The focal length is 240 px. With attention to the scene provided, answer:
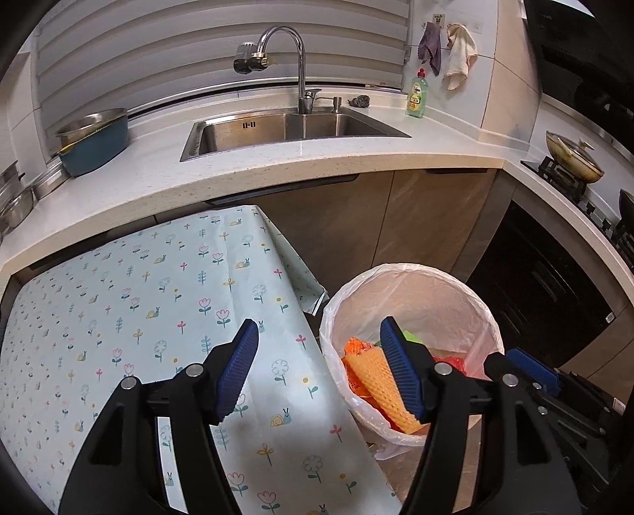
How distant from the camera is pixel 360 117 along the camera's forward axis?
28.64 inches

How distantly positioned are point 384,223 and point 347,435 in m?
0.53

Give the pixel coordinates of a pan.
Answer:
(572, 158)

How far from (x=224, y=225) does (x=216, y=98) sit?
0.66 m

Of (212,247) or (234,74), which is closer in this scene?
(212,247)

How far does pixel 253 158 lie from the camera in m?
0.40

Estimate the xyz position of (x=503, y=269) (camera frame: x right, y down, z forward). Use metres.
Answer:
(0.725, 0.048, 0.751)

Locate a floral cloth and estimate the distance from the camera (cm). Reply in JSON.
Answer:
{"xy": [138, 301], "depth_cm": 25.3}

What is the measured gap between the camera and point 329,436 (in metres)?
0.17

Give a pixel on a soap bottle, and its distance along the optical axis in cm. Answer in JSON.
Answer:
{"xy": [417, 94], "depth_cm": 76.1}

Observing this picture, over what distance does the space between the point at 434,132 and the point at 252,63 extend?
59.3cm

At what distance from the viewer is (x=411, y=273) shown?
0.34 m

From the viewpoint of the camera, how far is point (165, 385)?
2.66 inches

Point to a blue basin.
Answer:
(95, 142)

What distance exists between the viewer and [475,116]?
65.9 cm

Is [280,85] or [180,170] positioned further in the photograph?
[280,85]

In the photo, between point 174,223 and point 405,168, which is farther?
point 405,168

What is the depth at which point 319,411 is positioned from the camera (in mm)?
183

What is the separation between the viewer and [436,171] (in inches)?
21.30

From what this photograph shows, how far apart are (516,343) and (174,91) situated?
1.66 metres

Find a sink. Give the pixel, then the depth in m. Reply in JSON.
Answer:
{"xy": [289, 127], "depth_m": 0.785}

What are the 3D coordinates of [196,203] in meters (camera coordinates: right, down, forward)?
(-0.224, -0.101, 0.405)
